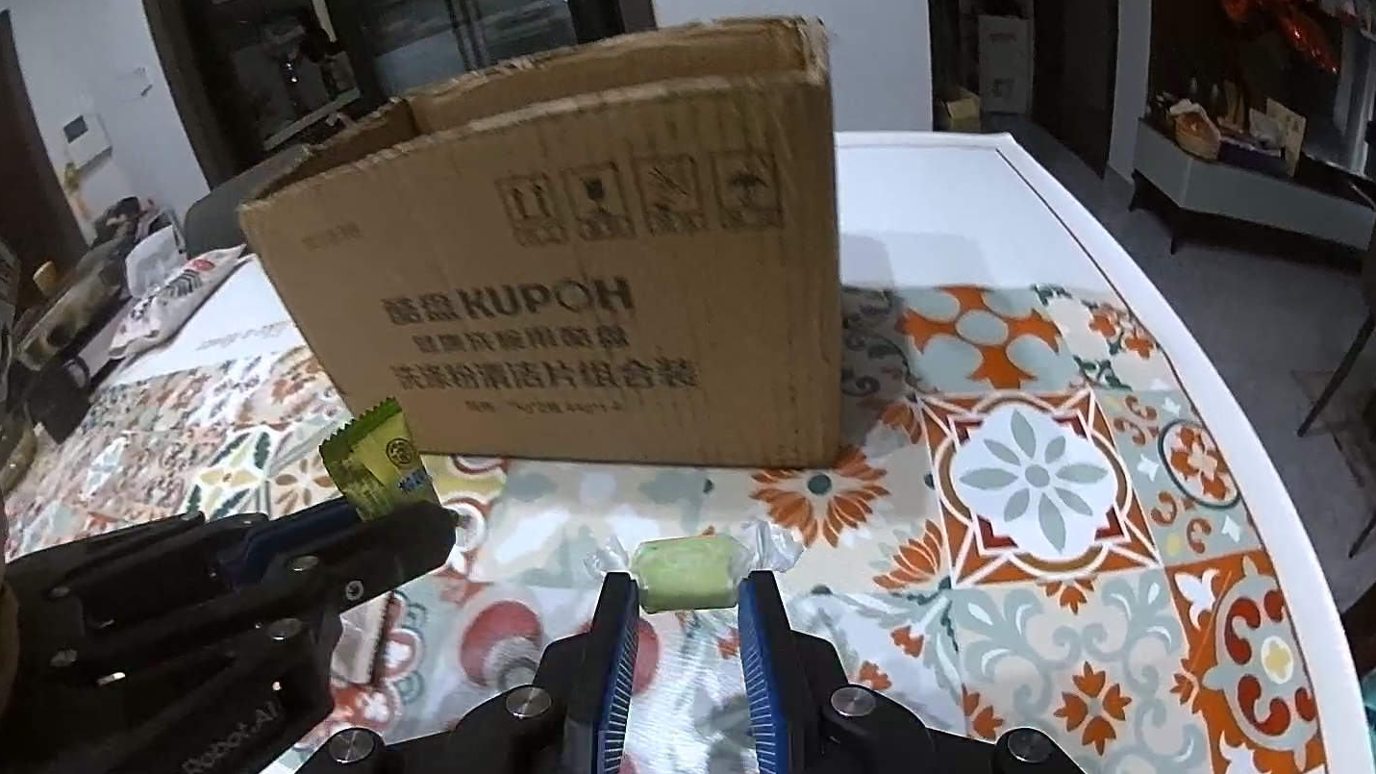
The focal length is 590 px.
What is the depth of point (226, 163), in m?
1.390
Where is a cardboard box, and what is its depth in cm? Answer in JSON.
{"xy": [585, 251], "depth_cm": 17.3}
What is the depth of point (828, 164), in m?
0.144
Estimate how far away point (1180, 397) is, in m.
0.220
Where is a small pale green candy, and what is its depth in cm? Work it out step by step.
Location: (691, 572)
Opposite edges: (686, 538), (691, 609)
Size in pixels = √((691 - 686)² + (609 - 538)²) = 71 px
True size ≈ 1.6 cm
Distance from the camera = focal length · true size / size in pixels = 590 · 1.6 / 71 = 13.3 cm
